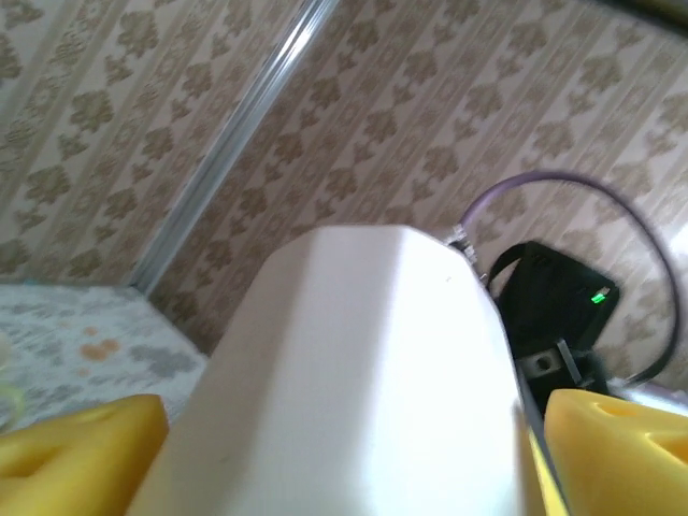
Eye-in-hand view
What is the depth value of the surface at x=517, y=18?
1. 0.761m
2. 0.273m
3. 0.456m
1

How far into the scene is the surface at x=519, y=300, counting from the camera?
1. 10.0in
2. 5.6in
1

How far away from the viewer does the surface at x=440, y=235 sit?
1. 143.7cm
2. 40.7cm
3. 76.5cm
3

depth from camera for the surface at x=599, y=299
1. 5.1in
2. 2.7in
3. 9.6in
3

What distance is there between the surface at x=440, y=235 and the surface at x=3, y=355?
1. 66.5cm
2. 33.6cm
1

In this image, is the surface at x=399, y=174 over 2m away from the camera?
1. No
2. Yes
1

